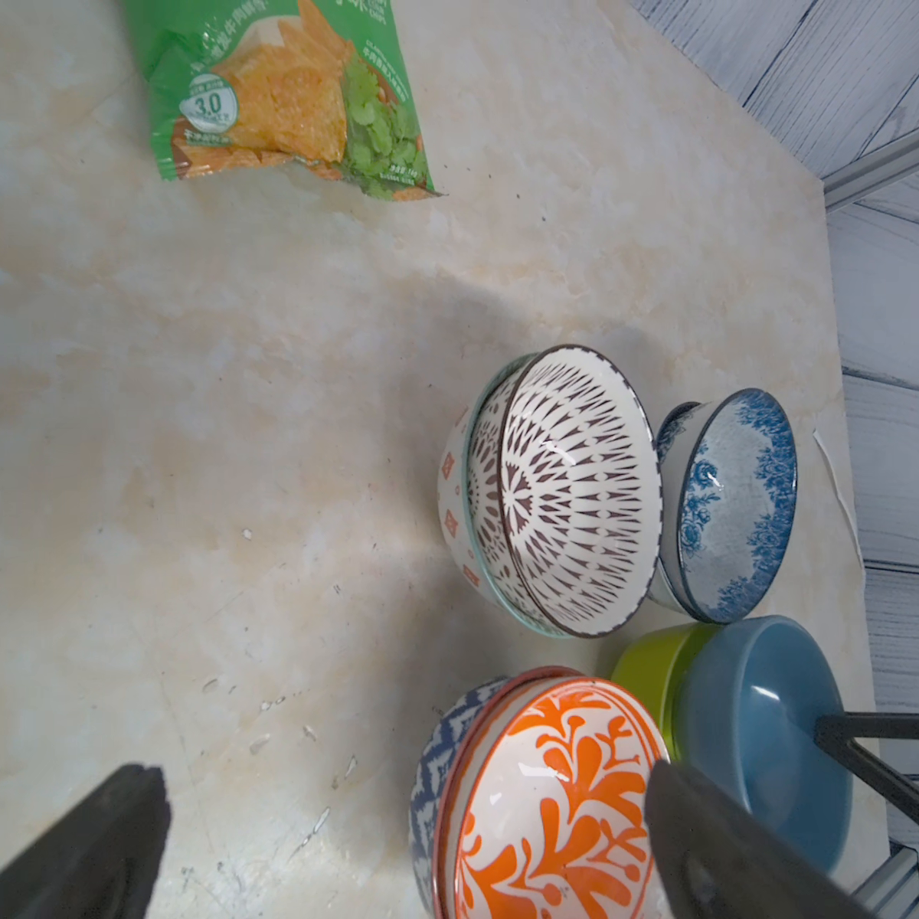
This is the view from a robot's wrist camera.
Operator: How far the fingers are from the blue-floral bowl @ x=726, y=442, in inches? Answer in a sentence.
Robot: From the end effector fingertips to the blue-floral bowl @ x=726, y=442 it is 11.4 in.
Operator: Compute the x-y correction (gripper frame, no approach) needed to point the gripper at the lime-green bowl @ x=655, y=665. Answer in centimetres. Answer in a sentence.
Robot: The sideways and vertical offset from the gripper's axis to the lime-green bowl @ x=655, y=665 is 14.9 cm right and 12.5 cm down.
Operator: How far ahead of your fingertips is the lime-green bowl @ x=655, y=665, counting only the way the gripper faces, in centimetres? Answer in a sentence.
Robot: Projected onto the approach axis, the distance from the fingertips to the lime-green bowl @ x=655, y=665 comes to 14.6 cm.
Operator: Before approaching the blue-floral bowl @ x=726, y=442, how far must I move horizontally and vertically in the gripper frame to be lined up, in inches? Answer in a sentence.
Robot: The in-plane displacement from the gripper axis to the blue-floral bowl @ x=726, y=442 amounts to 7.7 in right and 1.1 in down.
